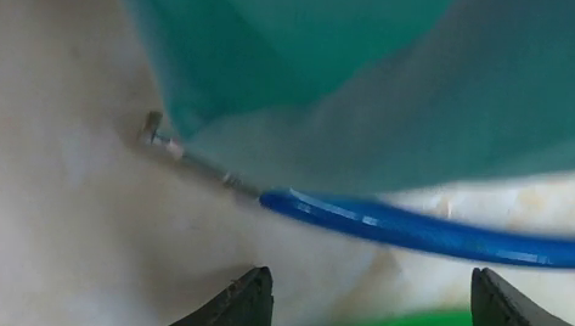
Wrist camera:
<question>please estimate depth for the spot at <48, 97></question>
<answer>About 0.139 m.</answer>
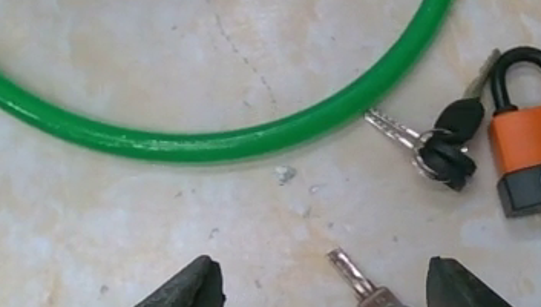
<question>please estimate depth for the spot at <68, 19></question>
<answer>About 0.313 m.</answer>
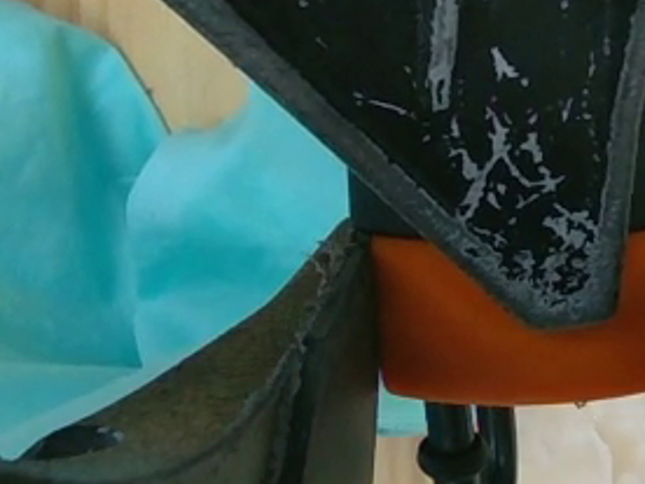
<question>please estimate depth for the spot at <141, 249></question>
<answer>About 0.446 m.</answer>
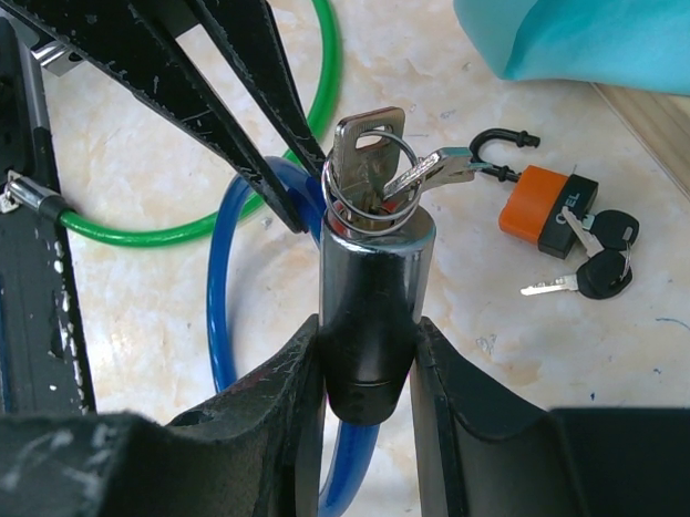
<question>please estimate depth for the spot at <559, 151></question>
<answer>About 0.286 m.</answer>
